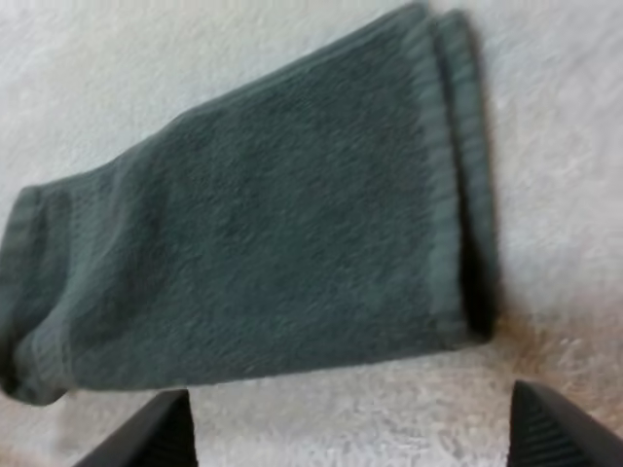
Measure how much further back the spot at pixel (321, 199) is relative to the spot at pixel (457, 410). -> Roughly 0.043 meters.
Which one is more in the foreground, the spot at pixel (89, 85) or the folded towel located at (253, 252)? -> Looks like the folded towel located at (253, 252).
Depth reading at the spot at pixel (257, 254)? -> It's about 0.277 meters away.
